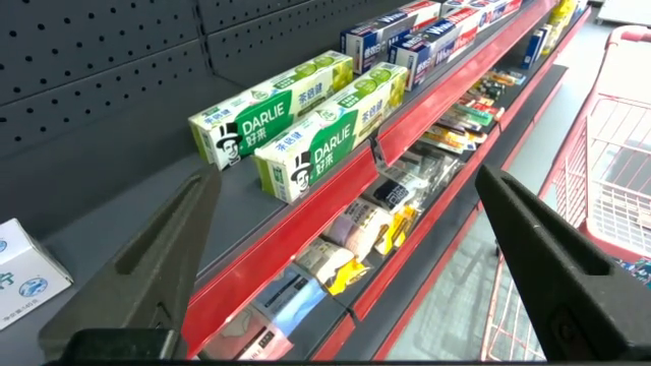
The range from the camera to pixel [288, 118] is thirty-eight centimetres.
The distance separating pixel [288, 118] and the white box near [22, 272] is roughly twenty-seven centimetres.
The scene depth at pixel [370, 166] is thirty-eight centimetres.
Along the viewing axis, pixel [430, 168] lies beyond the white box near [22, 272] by sixty-four centimetres.
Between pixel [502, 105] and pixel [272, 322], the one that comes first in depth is pixel [272, 322].
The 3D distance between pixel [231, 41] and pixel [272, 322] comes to forty-nine centimetres.
